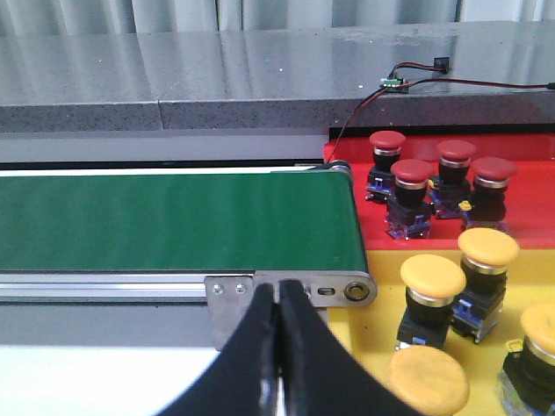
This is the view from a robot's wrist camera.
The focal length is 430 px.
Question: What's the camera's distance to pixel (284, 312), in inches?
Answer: I'd estimate 3.7 inches.

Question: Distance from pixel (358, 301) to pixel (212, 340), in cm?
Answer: Close to 11.6 centimetres.

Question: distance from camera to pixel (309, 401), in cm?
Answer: Pixel (309, 401) sits about 6.4 centimetres away.

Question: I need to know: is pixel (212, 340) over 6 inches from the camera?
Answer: Yes.

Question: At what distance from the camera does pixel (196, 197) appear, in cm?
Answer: Depth: 38.3 centimetres.

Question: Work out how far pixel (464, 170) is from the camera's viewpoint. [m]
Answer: Approximately 0.427 metres.

